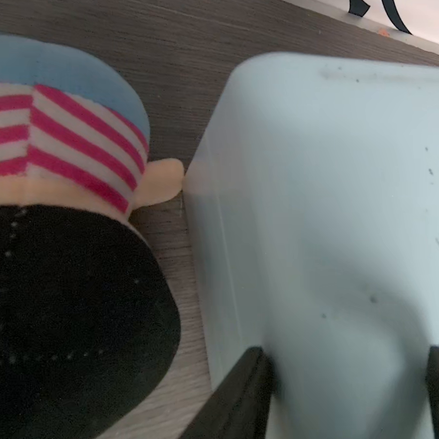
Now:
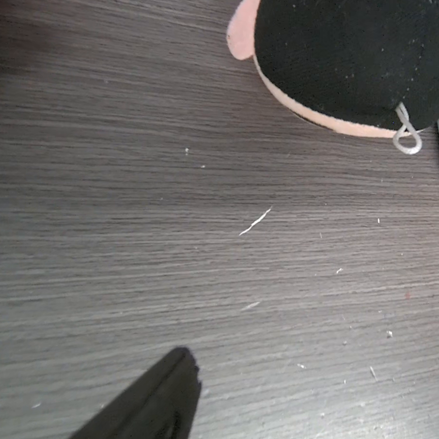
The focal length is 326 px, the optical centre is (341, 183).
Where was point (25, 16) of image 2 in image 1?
out of view
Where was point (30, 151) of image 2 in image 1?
out of view
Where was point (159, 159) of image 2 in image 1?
out of view
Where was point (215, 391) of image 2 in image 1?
out of view
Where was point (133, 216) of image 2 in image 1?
out of view
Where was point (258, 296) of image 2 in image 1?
out of view
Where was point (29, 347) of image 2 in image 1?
out of view
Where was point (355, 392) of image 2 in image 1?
out of view
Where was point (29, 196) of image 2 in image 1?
out of view
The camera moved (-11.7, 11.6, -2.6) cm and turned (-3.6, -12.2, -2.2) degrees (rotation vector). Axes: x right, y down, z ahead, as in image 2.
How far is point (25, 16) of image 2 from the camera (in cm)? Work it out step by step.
In image 1: out of view, so can't triangulate
Depth ~ 17.5 cm
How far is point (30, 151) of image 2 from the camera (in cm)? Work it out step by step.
In image 1: out of view, so can't triangulate
Depth ~ 16.7 cm
